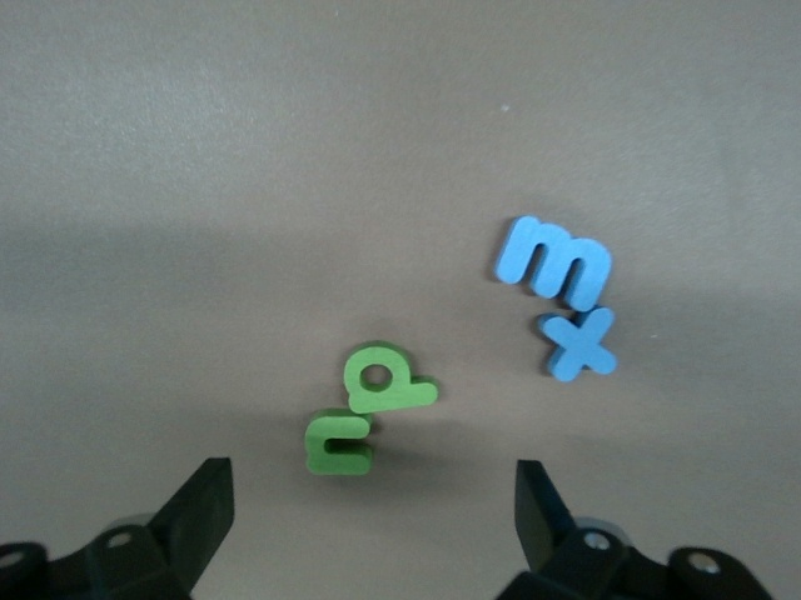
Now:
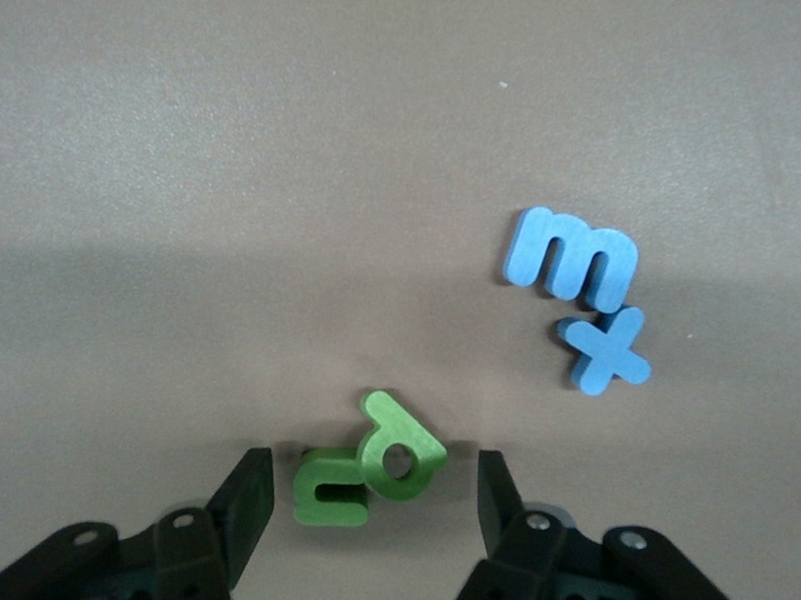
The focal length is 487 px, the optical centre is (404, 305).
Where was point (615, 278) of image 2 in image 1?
[590, 281]
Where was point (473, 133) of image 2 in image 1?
[476, 148]
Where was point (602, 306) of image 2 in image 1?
[578, 305]
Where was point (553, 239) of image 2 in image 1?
[539, 245]
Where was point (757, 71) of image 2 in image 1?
[727, 110]
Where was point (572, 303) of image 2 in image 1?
[552, 301]
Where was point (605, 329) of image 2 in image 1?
[579, 325]
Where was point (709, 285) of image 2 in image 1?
[673, 293]
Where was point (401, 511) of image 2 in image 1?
[393, 472]
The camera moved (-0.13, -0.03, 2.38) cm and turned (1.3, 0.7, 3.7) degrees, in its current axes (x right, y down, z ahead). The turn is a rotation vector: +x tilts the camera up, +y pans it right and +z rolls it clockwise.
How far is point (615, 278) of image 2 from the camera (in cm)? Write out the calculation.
In image 1: (590, 281)
Lens distortion: small
Corrected for the turn = (590, 281) rotated by (-1.3, -0.7, -3.7) degrees = (581, 280)
Shift in x = 581 - 615 = -34 px
Pixels from centre = 581 - 404 = 177 px
Depth = (focal length · move right - pixels from centre · move ahead) / shift = (487 · (-0.13) - 177 · 2.38) / (-34) = (-63.31 - 421.26) / (-34) = -484.57 / (-34) = 14.3 cm
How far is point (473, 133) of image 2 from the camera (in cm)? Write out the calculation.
In image 1: (476, 148)
Lens distortion: small
Corrected for the turn = (476, 148) rotated by (-1.3, -0.7, -3.7) degrees = (460, 156)
Shift in y = 156 - 133 = 23 px
Pixels from centre = 156 - 305 = -149 px
Depth = (focal length · move down - pixels from centre · move ahead) / shift = (487 · (-0.03) - (-149) · 2.38) / 23 = (-14.61 - (-354.62)) / 23 = 340.01 / 23 = 14.8 cm
